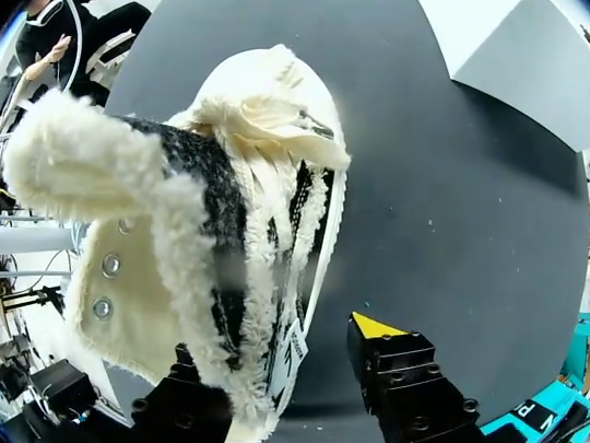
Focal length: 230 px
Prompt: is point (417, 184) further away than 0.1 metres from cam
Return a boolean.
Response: true

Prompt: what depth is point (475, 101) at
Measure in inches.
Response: 5.6 inches.

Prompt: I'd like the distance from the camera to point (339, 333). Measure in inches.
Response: Around 5.6 inches.

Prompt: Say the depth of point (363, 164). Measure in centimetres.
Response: Roughly 14.7 centimetres from the viewpoint.

